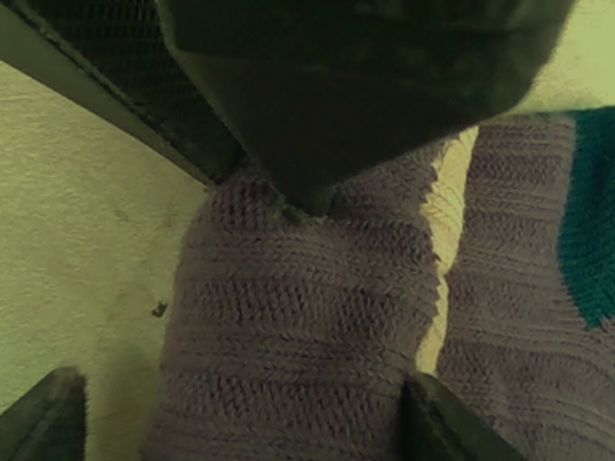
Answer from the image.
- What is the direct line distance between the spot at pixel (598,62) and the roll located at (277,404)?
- 12.5 cm.
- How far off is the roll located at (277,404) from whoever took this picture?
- 9.0 cm.
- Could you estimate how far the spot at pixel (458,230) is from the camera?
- 11.7 cm.
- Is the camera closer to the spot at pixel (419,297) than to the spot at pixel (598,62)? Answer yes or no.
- Yes.
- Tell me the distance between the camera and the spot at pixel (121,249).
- 11.6 cm.
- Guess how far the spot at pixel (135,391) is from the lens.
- 11.3 cm.
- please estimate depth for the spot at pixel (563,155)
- 13.5 cm.
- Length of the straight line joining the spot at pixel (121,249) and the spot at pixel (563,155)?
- 8.4 cm.
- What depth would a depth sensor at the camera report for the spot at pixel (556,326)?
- 13.1 cm.
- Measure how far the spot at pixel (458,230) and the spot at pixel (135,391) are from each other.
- 5.9 cm.
